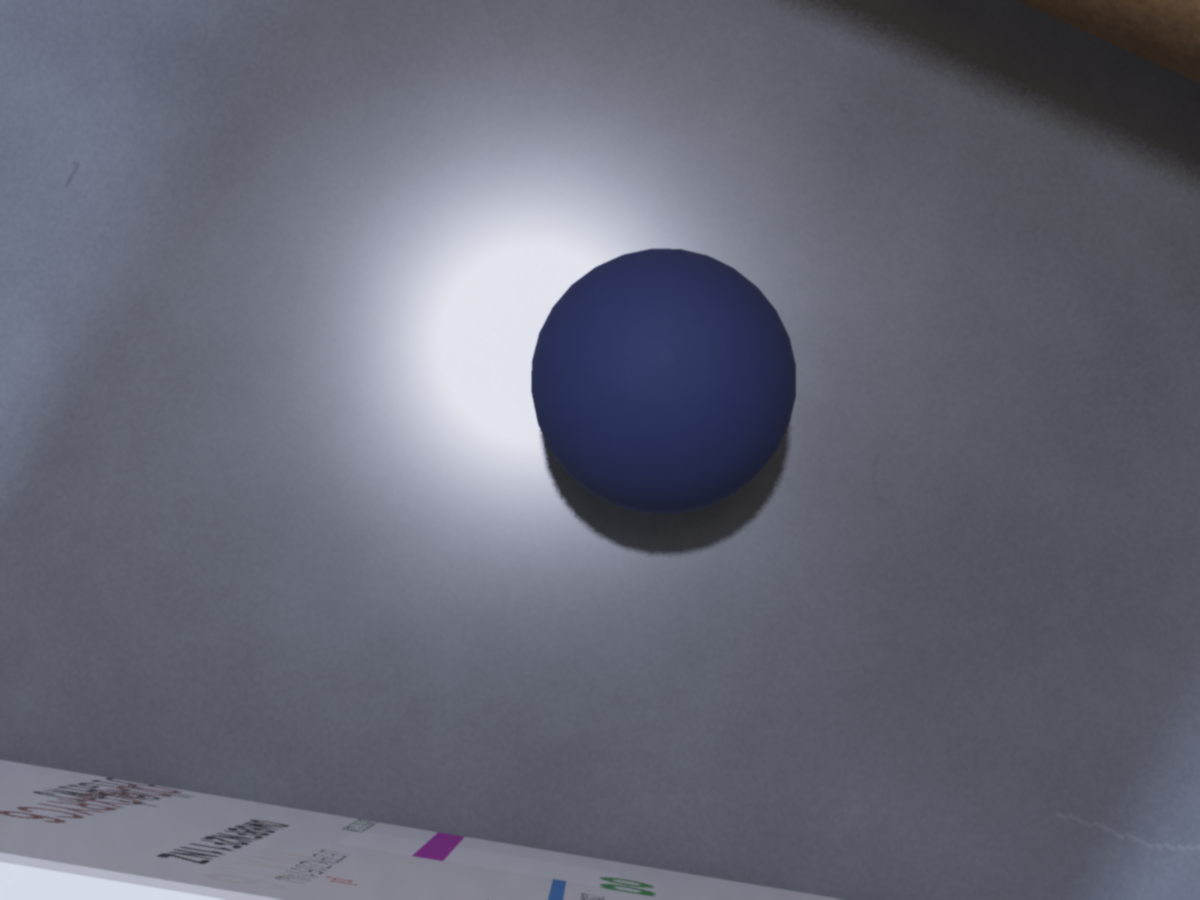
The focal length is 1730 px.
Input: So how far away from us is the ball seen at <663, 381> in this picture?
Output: 9.4 in.
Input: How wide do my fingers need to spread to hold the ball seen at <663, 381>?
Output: 1.5 in.
